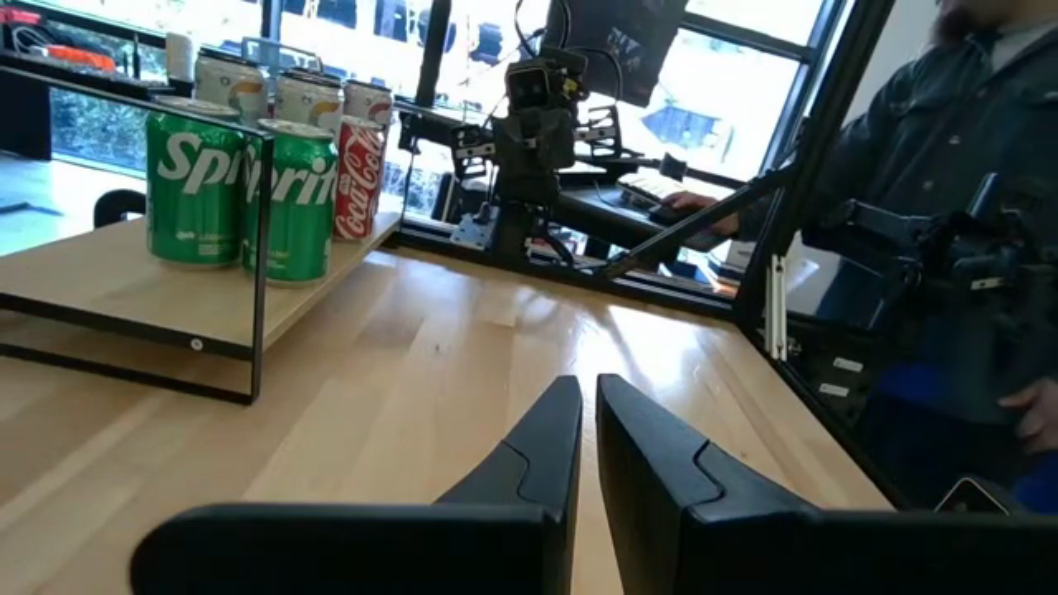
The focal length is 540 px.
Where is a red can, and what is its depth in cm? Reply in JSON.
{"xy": [361, 134], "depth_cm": 52.9}
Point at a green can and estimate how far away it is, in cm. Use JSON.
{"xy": [192, 147], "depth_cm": 38.2}
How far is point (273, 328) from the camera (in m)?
0.370
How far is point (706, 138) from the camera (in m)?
3.799
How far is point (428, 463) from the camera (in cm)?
35.0
